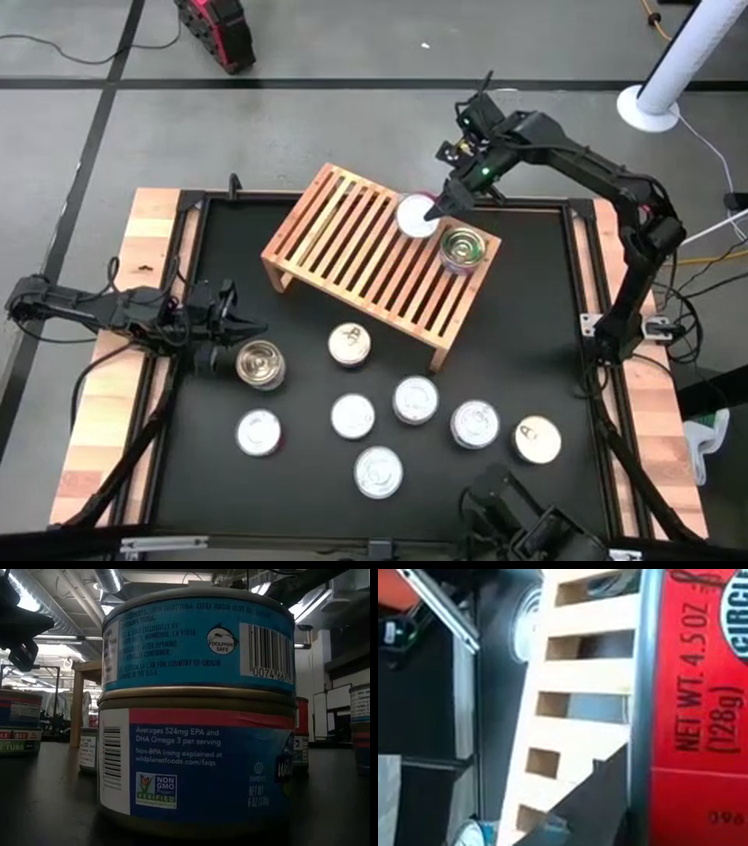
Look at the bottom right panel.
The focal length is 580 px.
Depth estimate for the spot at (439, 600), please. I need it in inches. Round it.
33 in

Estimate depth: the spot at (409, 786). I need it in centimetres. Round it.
276 cm

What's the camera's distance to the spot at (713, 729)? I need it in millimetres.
76 mm

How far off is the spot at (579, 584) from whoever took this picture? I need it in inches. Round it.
12 in

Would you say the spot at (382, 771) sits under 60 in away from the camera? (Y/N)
N

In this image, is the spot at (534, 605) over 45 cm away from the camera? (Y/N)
Y

